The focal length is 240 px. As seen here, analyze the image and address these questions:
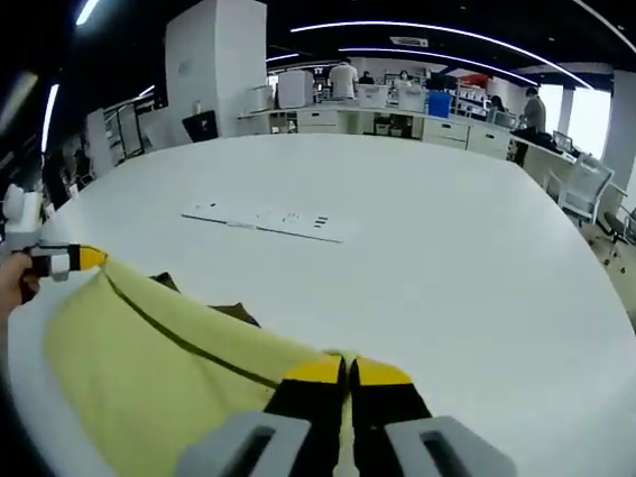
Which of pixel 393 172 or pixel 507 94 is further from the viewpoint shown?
pixel 507 94

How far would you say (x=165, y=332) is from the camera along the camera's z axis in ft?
0.540

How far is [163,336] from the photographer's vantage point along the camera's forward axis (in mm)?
162

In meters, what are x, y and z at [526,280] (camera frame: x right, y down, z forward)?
(0.232, 0.045, 0.185)

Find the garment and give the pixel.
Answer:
(139, 376)

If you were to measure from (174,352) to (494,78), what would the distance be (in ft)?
22.374

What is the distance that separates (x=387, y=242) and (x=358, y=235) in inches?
1.44

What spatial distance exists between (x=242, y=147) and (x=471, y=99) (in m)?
5.826

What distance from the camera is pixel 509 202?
33.6cm

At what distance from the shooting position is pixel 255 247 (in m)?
0.273

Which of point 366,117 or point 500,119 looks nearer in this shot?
point 500,119

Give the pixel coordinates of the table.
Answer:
(477, 253)

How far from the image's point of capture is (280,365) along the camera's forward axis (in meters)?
0.123

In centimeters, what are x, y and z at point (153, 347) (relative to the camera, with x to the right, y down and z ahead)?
(-14.6, 9.0, 15.2)

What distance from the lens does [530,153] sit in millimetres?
1838

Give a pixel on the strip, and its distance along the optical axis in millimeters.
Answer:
(266,220), 321 millimeters

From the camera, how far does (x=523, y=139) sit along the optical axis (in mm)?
1369

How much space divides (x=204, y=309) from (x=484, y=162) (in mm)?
748

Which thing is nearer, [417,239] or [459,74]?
[417,239]

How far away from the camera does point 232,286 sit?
222 mm
